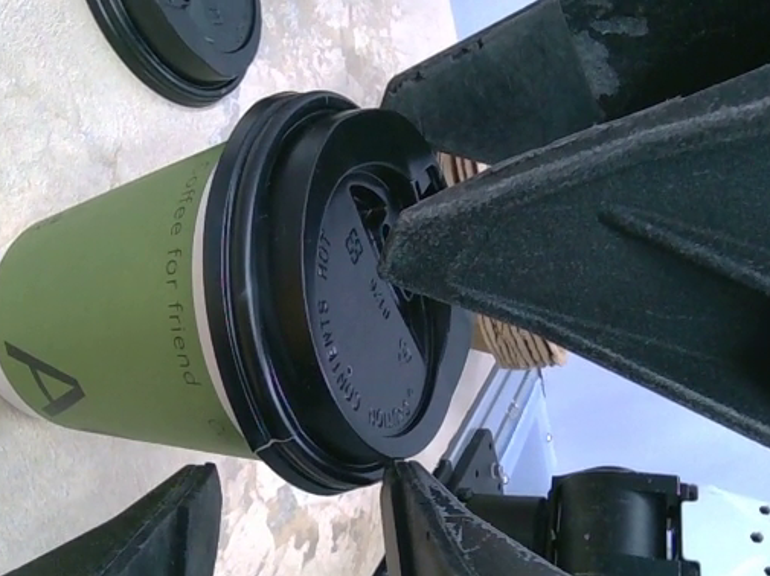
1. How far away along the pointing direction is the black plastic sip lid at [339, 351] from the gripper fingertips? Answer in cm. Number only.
0.6
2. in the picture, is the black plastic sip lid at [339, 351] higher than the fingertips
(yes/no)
yes
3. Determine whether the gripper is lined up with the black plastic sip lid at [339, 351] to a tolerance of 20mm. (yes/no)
no
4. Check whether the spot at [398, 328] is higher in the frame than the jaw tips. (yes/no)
yes
